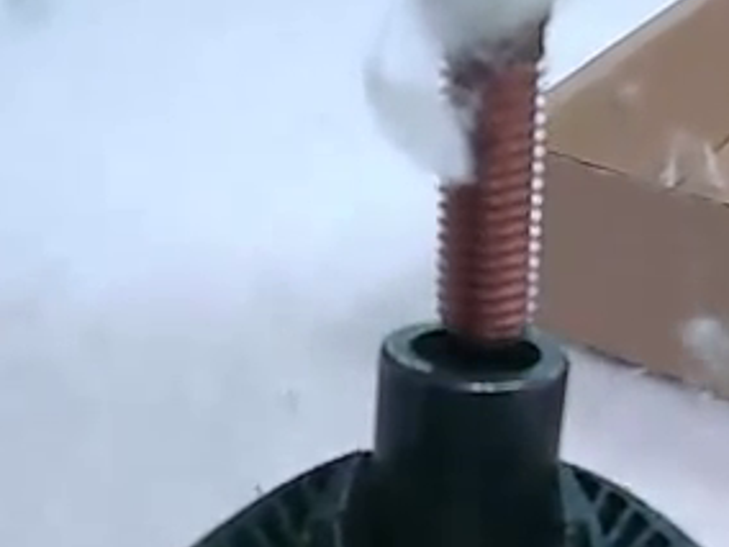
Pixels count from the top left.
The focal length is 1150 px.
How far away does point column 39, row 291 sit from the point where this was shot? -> It's about 302 mm away.
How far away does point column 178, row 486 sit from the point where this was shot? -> It's about 227 mm away.
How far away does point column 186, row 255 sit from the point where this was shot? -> It's about 309 mm away.
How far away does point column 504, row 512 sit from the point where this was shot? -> It's about 116 mm away.
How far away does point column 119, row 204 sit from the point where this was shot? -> It's about 341 mm away.
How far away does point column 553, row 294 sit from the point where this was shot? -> It's about 223 mm away.
